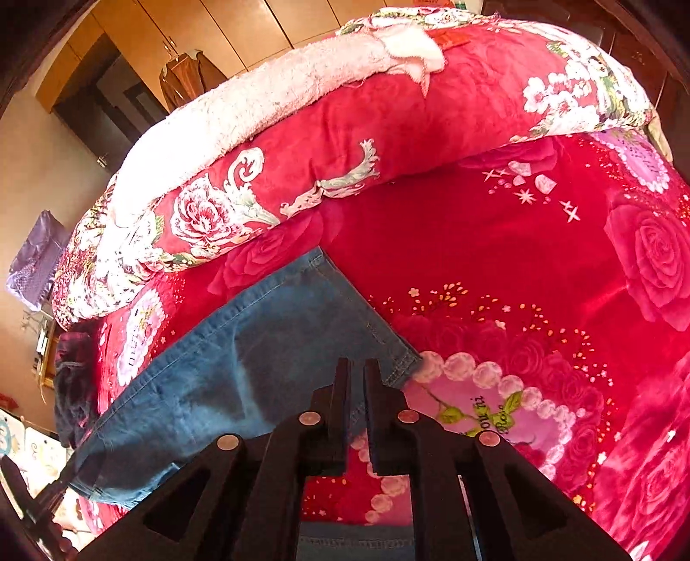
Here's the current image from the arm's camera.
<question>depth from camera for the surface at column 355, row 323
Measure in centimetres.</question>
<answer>Close to 27 centimetres.</answer>
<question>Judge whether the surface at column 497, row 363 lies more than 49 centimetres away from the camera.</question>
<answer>nope</answer>
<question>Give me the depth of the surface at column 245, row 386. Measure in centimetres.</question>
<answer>Estimated at 26 centimetres.</answer>
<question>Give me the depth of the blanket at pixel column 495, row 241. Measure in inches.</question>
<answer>It's roughly 11 inches from the lens.</answer>
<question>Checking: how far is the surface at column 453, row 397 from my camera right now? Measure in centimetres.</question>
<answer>Somewhere near 21 centimetres.</answer>
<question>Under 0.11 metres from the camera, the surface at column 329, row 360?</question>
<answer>nope</answer>
